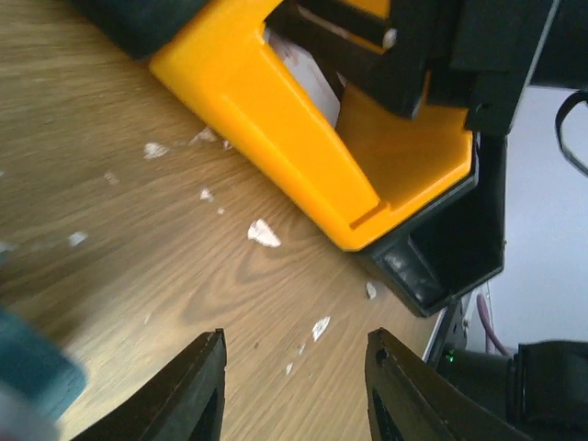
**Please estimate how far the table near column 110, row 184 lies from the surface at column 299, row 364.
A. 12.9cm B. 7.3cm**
A. 12.9cm

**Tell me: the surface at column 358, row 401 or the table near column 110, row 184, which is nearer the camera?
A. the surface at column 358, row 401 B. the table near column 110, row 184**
B. the table near column 110, row 184

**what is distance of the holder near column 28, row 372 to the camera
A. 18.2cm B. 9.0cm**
B. 9.0cm

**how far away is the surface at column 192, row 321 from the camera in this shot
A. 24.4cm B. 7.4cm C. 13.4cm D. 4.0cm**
C. 13.4cm

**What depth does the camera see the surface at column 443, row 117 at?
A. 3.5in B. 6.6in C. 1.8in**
B. 6.6in

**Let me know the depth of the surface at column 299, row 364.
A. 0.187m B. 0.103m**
A. 0.187m

